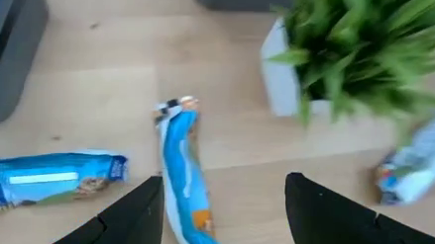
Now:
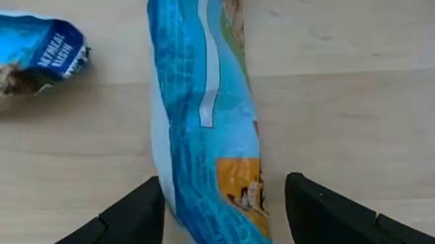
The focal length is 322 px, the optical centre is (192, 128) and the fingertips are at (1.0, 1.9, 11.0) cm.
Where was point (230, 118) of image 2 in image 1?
[196, 192]
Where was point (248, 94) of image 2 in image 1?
[202, 180]
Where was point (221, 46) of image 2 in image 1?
[190, 161]
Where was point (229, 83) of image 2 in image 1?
[195, 176]
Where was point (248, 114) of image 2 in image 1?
[203, 189]
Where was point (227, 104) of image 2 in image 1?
[195, 186]
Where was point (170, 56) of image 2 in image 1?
[173, 168]
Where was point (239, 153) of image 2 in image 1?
[201, 208]
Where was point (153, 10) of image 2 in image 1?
[164, 150]
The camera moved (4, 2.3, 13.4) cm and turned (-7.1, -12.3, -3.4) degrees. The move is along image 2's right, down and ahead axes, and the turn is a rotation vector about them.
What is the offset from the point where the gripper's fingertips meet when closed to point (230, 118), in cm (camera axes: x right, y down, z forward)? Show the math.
Same point in image 1: (196, 192)
Lens distortion: small
With the camera's turn undone = (196, 192) rotated by (7.1, 12.3, 3.4) degrees = (263, 154)
Parallax in y = 154 - 118 = 36 px
Pixels from centre = 154 - 128 = 26 px
Depth = (focal length * move down - pixels from centre * move ahead) / parallax = (322 * 2.3 - 26 * 13.4) / 36 = (740.6 - 348.4) / 36 = 392.2 / 36 = 10.9 cm
Right of the camera = (x - centre x) * depth / focal length = (230 - 192) * 10.9 / 322 = 1.3 cm
Down from the camera = (y - centre y) * depth / focal length = (118 - 128) * 10.9 / 322 = -0.3 cm
From the fingertips = (right, down, depth) - fingertips = (1.3, -0.3, 10.9) - (1.0, 1.9, 11.0) = (0.3, -2.2, -0.1) cm
Between the fingers? no
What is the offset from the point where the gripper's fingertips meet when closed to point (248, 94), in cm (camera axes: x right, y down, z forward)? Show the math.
Same point in image 1: (202, 180)
Lens distortion: small
With the camera's turn undone = (202, 180) rotated by (7.1, 12.3, 3.4) degrees = (270, 143)
Parallax in y = 143 - 94 = 49 px
Pixels from centre = 143 - 128 = 15 px
Depth = (focal length * move down - pixels from centre * move ahead) / parallax = (322 * 2.3 - 15 * 13.4) / 49 = (740.6 - 201) / 49 = 539.6 / 49 = 11.0 cm
Right of the camera = (x - centre x) * depth / focal length = (248 - 192) * 11.0 / 322 = 1.9 cm
Down from the camera = (y - centre y) * depth / focal length = (94 - 128) * 11.0 / 322 = -1.2 cm
From the fingertips = (right, down, depth) - fingertips = (1.9, -1.2, 11.0) - (1.0, 1.9, 11.0) = (0.9, -3.1, 0.0) cm
Between the fingers? no
